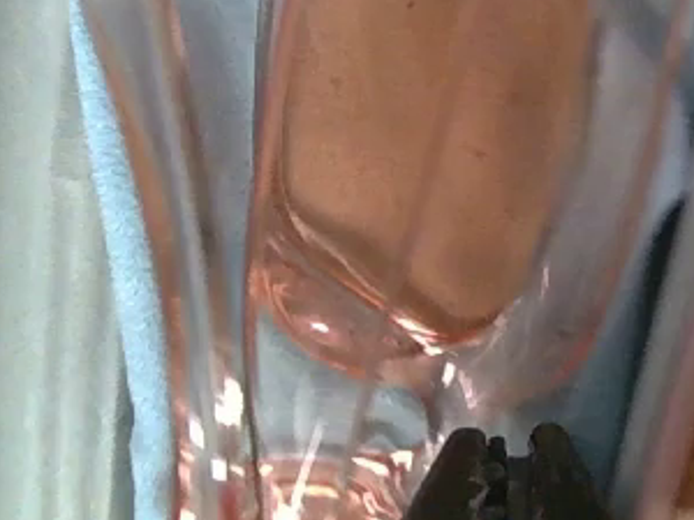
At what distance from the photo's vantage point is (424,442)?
0.373 feet

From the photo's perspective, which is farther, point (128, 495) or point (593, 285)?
point (128, 495)

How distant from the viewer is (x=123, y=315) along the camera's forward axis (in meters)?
0.131

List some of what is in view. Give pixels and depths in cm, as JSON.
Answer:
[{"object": "reddish translucent sunglasses", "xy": [452, 88], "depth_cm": 10.2}]

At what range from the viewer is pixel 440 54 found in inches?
3.98

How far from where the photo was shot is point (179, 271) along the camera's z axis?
0.126m

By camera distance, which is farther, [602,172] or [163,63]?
[163,63]

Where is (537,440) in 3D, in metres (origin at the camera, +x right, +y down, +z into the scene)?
(0.018, 0.017, 0.087)

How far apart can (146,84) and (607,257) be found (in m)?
0.063

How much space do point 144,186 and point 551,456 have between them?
0.067 meters

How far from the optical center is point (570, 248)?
9.9 cm

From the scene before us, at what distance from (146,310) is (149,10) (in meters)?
0.040

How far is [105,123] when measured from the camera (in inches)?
4.91

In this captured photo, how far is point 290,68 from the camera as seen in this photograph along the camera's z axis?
0.366 feet

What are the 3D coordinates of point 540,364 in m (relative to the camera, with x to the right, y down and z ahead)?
(0.022, 0.012, 0.103)

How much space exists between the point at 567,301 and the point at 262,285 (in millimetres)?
40

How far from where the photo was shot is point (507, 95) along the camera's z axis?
0.098 meters

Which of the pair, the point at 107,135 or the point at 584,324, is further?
the point at 107,135
